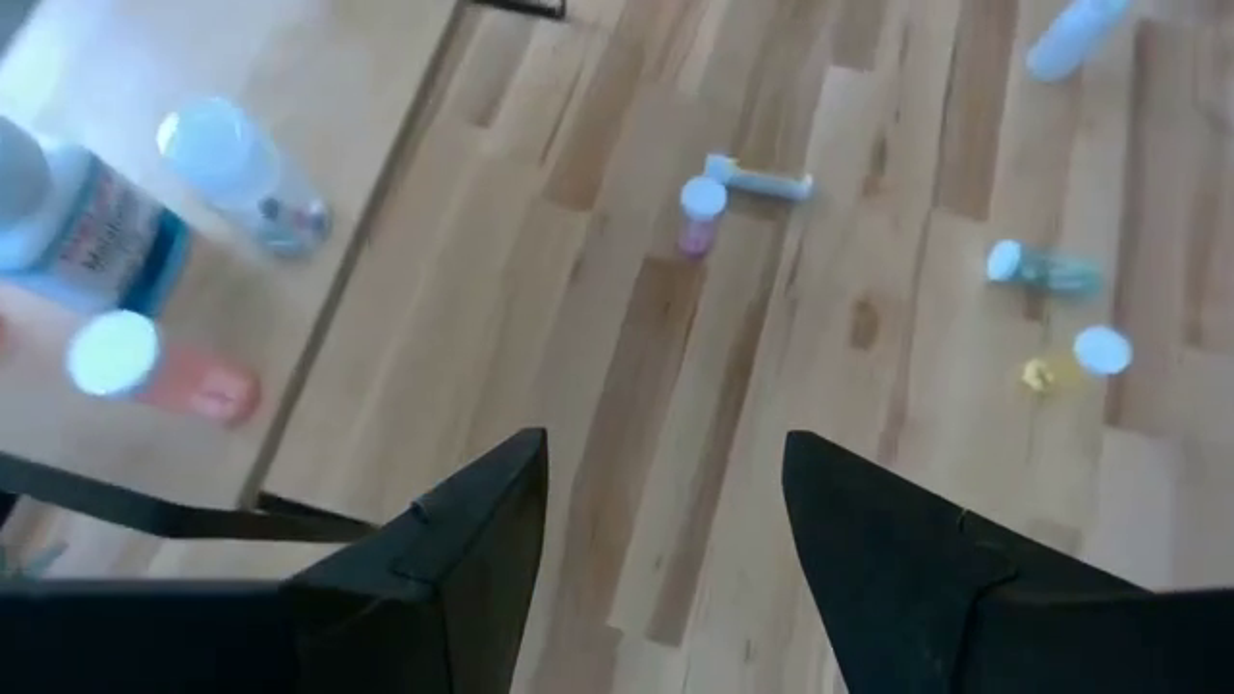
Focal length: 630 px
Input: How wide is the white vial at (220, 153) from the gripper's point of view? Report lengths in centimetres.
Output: 3.0 cm
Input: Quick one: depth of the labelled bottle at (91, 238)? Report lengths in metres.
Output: 0.212 m
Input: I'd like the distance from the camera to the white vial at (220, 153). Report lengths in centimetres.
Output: 21.0 cm
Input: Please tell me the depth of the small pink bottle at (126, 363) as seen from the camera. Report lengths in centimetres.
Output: 18.4 cm
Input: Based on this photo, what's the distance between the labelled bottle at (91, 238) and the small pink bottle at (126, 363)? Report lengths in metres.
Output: 0.062 m
